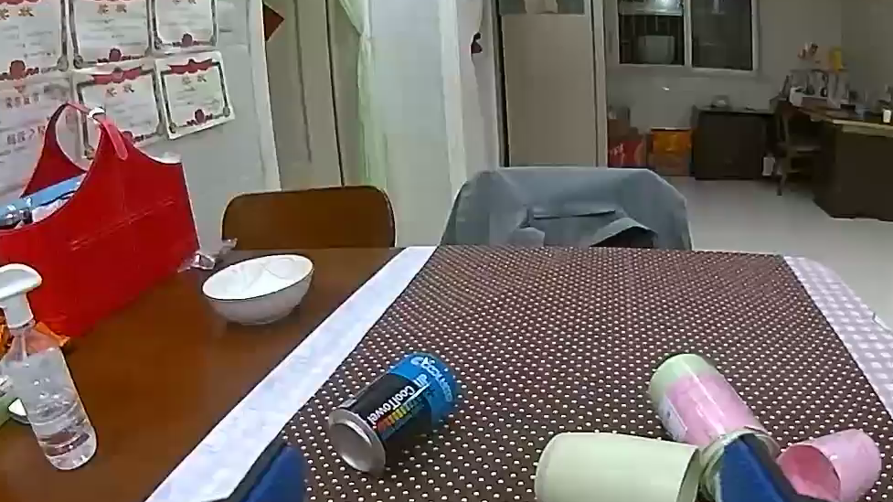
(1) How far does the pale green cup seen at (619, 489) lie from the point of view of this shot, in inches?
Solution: approx. 13.5 inches
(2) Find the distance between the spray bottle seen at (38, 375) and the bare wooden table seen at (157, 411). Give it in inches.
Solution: approx. 6.0 inches
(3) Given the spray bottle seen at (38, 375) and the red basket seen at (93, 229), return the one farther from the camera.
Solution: the red basket
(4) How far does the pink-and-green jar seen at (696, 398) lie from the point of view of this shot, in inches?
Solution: approx. 16.6 inches
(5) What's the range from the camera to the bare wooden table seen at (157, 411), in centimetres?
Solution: approx. 52.9 centimetres
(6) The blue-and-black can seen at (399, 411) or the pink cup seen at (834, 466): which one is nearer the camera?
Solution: the pink cup
